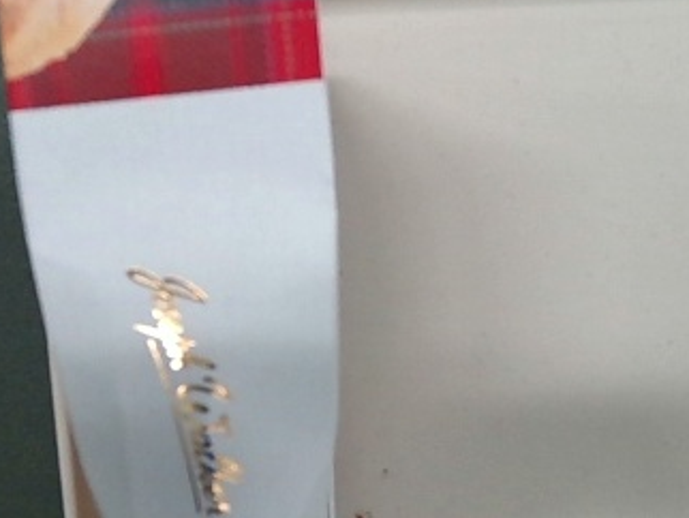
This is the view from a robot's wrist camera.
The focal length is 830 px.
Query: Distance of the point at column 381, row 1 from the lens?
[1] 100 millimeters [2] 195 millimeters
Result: 2
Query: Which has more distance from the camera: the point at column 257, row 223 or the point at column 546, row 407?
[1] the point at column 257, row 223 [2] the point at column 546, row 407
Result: 2
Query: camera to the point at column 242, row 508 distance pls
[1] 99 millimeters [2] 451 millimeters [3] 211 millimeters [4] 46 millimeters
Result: 1
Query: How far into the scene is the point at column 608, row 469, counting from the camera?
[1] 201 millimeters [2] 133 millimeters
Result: 1
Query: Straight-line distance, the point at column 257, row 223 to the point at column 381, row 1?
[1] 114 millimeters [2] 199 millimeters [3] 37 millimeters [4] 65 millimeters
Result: 1
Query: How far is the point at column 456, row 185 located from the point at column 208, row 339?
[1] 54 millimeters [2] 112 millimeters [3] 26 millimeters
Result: 2
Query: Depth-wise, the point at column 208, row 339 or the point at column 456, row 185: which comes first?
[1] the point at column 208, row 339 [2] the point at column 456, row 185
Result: 1
